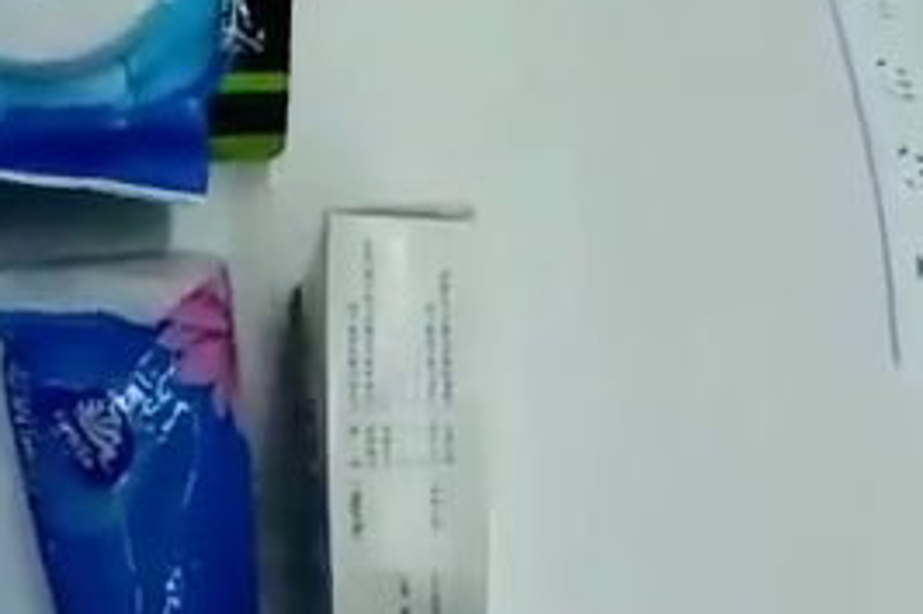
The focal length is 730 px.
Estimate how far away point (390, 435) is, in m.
0.12
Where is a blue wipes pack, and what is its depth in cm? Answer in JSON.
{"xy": [22, 438], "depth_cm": 11.0}
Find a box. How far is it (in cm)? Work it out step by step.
Position in the image: (390, 300)
Edges: (323, 534), (483, 524)
Size in the image = sqrt((483 - 323)**2 + (534 - 524)**2) = 160 px
True size ~ 2.7 cm
Depth = focal length * true size / size in the image = 730 * 2.7 / 160 = 12.3 cm
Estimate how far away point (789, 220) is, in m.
0.22
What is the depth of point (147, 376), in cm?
12.5
